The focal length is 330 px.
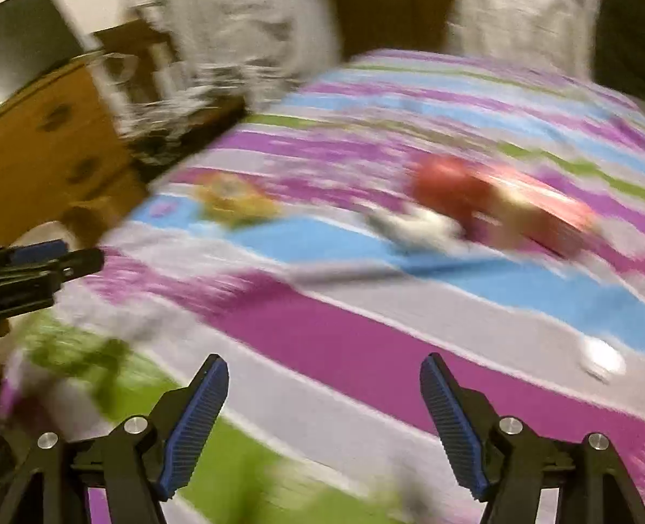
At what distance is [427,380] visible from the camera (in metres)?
0.102

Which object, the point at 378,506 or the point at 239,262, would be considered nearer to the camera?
the point at 378,506

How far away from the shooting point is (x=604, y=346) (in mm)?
172

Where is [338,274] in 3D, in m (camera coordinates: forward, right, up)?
(0.260, 0.012, -0.010)

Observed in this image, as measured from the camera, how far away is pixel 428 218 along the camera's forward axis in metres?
0.255

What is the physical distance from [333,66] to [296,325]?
193.8 cm

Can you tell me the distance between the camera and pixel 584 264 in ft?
0.752

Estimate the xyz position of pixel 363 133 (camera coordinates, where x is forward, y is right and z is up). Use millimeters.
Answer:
(460, 60, 188)

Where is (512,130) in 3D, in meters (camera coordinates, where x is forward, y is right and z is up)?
(0.436, 0.300, 0.211)

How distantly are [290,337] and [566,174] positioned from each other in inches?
15.62

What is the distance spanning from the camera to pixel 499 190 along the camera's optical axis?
26.5 cm

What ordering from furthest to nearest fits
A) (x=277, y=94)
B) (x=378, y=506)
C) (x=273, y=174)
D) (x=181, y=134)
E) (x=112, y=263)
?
1. (x=277, y=94)
2. (x=181, y=134)
3. (x=273, y=174)
4. (x=112, y=263)
5. (x=378, y=506)

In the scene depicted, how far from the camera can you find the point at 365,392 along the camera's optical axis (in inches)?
7.41

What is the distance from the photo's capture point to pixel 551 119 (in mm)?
467

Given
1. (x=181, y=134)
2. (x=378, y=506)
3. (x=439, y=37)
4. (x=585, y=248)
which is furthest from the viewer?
(x=439, y=37)

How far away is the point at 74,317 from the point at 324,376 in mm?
261

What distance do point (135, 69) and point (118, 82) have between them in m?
0.123

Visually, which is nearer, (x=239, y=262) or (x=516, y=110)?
(x=239, y=262)

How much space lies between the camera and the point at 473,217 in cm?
26.8

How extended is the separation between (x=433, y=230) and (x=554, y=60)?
1.334 m

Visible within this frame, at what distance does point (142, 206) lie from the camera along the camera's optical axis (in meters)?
0.410

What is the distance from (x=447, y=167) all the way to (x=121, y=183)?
37.27 inches

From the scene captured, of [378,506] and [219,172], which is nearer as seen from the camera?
[378,506]
